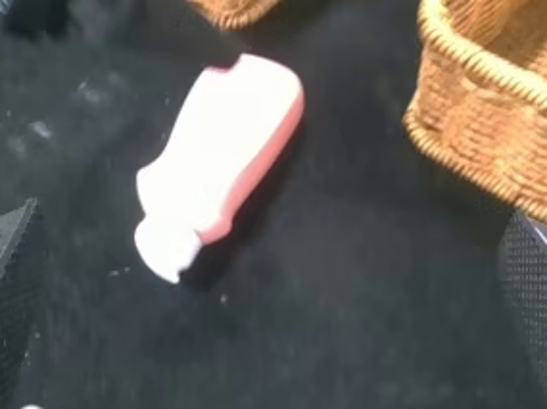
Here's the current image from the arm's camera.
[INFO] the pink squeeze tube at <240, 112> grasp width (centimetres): 4.5
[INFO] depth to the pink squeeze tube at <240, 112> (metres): 0.292
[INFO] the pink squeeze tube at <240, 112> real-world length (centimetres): 11.5
